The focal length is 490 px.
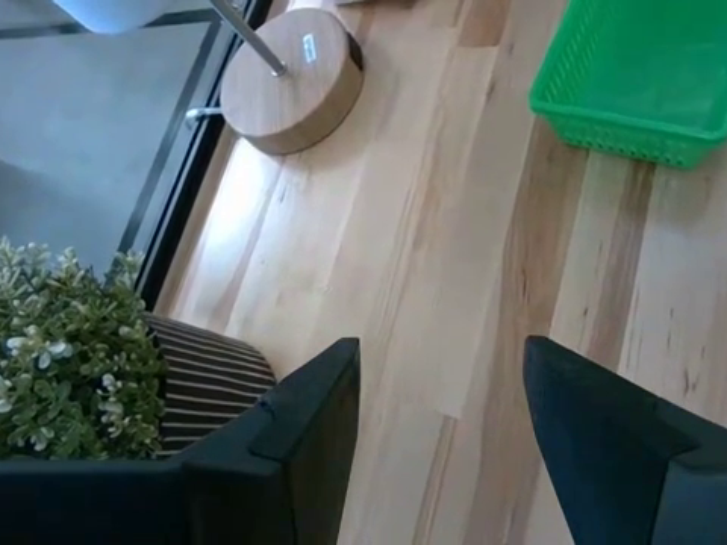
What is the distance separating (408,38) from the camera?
1.476 ft

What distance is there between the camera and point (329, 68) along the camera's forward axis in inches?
17.22

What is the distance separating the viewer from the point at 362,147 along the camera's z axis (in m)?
0.436

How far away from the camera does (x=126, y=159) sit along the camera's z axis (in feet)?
7.409

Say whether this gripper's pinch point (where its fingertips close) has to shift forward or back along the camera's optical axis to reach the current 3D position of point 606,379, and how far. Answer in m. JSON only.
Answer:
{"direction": "back", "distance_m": 0.029}

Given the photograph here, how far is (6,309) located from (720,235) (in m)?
0.404

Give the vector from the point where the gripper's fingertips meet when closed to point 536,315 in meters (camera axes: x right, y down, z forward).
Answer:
(0.099, 0.009, 0.215)

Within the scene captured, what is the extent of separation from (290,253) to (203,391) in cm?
15.3

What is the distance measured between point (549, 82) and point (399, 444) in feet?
0.865

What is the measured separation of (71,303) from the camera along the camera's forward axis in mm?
277

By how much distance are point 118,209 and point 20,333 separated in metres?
2.127

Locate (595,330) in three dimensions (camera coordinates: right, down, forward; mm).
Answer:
(150, 38, 303)

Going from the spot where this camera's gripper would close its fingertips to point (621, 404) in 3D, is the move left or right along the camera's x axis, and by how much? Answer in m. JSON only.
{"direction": "right", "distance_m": 0.019}

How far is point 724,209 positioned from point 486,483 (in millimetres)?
229

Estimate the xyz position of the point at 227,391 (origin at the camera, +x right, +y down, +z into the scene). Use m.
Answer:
(-0.092, 0.082, 0.345)

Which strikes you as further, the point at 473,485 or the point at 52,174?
the point at 52,174

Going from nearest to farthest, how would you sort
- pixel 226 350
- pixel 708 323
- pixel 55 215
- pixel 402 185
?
pixel 708 323 → pixel 226 350 → pixel 402 185 → pixel 55 215

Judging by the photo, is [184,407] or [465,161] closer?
[184,407]

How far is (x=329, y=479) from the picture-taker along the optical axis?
0.255 feet

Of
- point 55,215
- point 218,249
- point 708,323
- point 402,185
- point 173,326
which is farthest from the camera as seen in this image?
point 55,215

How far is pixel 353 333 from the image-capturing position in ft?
1.263

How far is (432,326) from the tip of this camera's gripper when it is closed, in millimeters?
251

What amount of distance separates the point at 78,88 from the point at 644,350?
3019 mm

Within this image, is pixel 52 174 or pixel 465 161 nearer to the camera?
pixel 465 161

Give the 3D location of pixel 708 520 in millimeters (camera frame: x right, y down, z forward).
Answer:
(37, 27, 49)

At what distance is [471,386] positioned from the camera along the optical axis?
330 mm

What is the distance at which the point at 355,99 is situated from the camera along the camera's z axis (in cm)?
45.3
